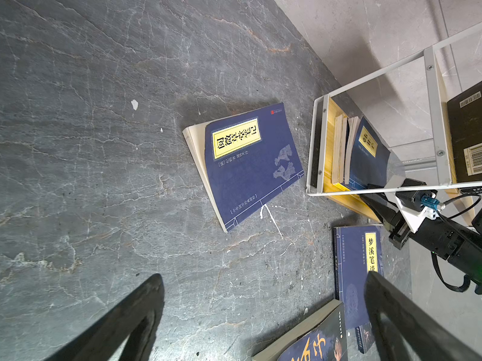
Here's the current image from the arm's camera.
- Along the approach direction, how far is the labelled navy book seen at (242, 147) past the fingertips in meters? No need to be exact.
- Roughly 0.21 metres.
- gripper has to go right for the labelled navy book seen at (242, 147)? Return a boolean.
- False
